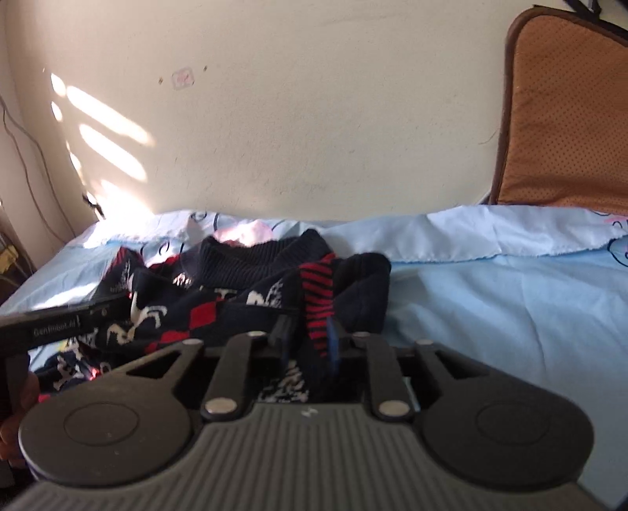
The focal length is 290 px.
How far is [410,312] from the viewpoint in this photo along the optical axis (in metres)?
0.199

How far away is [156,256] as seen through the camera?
35.9cm

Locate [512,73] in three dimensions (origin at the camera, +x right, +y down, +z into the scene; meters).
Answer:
(0.201, -0.173, 0.189)

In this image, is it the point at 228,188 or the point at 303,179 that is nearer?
the point at 303,179

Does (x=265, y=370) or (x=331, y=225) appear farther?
(x=331, y=225)

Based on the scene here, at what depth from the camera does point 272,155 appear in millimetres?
349

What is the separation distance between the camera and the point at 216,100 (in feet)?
1.057

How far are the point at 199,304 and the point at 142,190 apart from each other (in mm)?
356

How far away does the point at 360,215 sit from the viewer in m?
0.363

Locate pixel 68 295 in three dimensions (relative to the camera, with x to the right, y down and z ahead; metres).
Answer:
(-0.357, 0.066, 0.329)

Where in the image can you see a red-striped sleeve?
(318,299)

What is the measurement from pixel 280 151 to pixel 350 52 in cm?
14.8

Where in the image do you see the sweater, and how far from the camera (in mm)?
(236, 260), 293 mm

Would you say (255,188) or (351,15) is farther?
(255,188)

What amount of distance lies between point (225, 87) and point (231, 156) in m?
0.095

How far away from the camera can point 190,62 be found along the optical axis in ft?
0.967

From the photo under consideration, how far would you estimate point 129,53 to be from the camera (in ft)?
0.976

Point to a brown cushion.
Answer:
(569, 118)

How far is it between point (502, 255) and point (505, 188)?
0.277 feet

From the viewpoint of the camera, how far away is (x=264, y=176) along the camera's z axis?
0.372 meters
